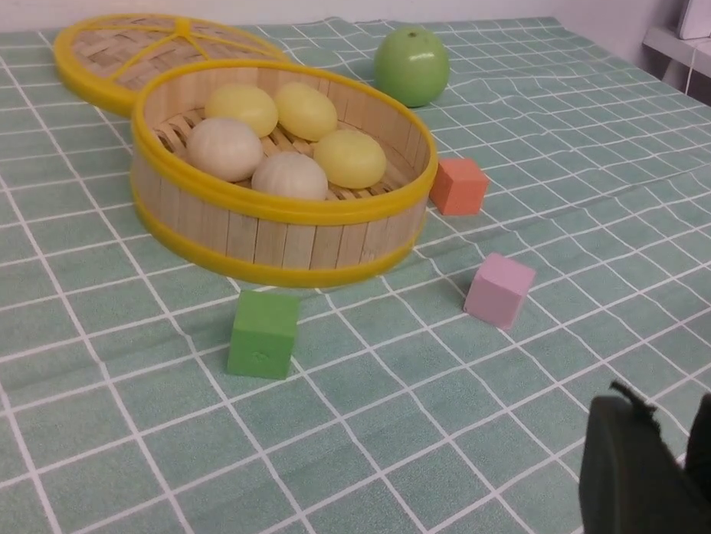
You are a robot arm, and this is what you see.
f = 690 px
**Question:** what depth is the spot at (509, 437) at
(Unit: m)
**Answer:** Relative to the camera, the spot at (509, 437) sits at a depth of 0.391 m.

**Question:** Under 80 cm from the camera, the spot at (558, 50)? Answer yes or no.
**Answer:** No.

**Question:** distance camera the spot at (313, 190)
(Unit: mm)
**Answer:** The estimated depth of the spot at (313, 190) from the camera is 465 mm.

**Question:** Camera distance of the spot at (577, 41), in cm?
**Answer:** The distance from the camera to the spot at (577, 41) is 110.0 cm.

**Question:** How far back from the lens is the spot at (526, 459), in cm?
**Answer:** Relative to the camera, the spot at (526, 459) sits at a depth of 38.1 cm.

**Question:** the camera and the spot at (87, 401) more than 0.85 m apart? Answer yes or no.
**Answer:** No.

